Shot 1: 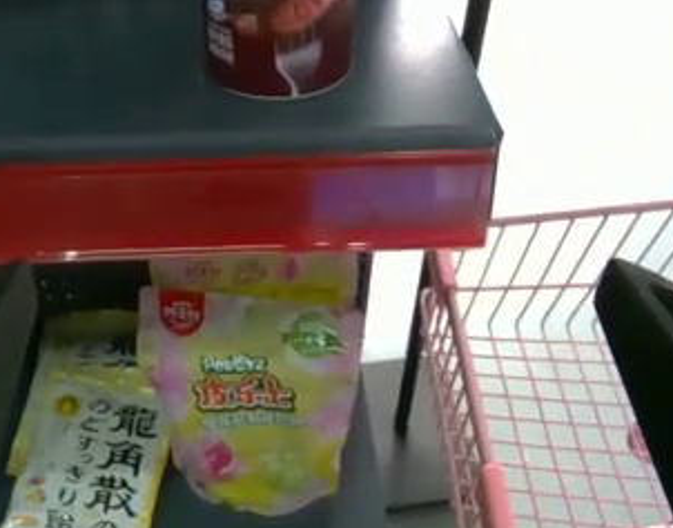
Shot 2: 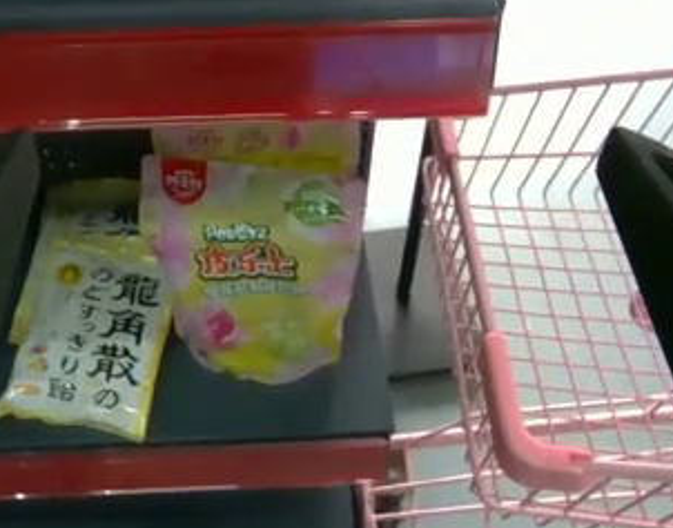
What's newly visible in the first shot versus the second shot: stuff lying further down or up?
up
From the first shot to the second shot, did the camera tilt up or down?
down
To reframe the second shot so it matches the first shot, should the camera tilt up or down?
up
